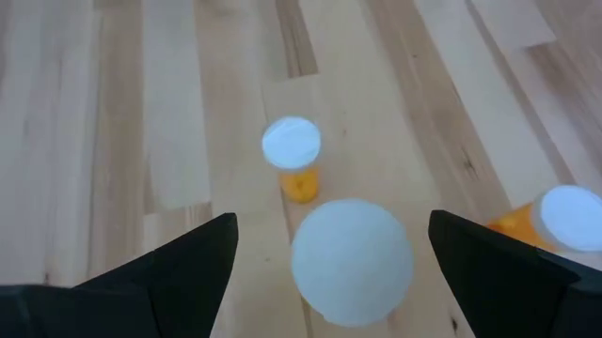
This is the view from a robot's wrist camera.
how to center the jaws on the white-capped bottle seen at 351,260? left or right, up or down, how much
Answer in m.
0.007 m right, 0.013 m down

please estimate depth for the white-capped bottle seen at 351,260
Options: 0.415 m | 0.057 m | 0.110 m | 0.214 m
0.110 m

